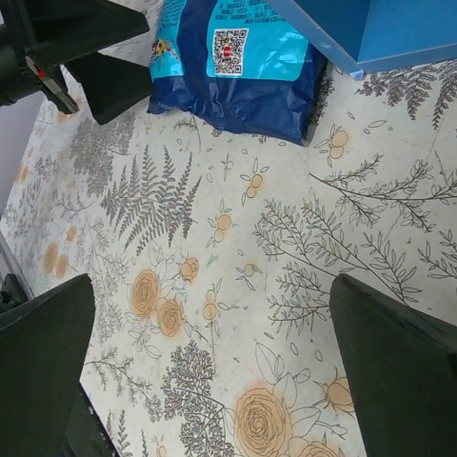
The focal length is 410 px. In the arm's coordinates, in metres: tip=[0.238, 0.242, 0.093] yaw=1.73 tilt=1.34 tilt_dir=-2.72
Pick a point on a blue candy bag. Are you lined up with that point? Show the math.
Blue candy bag: pixel (235, 66)
Spot straight below the gripper: (341, 311)
Gap right in the picture ≈ -0.034 m
Gap up in the picture ≈ 0.153 m
Picture right, in the arm's axes = (cos(yaw), sin(yaw)) = (cos(1.73), sin(1.73)) = (-0.159, 0.987)
Picture up, in the arm's axes = (-sin(yaw), cos(yaw)) = (-0.987, -0.159)
Move = gap right * picture right + gap up * picture up = -0.034 * (-0.159, 0.987) + 0.153 * (-0.987, -0.159) = (-0.146, -0.058) m
New position = tip + move = (0.238, 0.242) + (-0.146, -0.058) = (0.092, 0.184) m
Distance to move = sqrt((-0.146)^2 + (-0.058)^2) = 0.157 m
Lined up (within 0.02 m)? 0.157 >= 0.02, so no
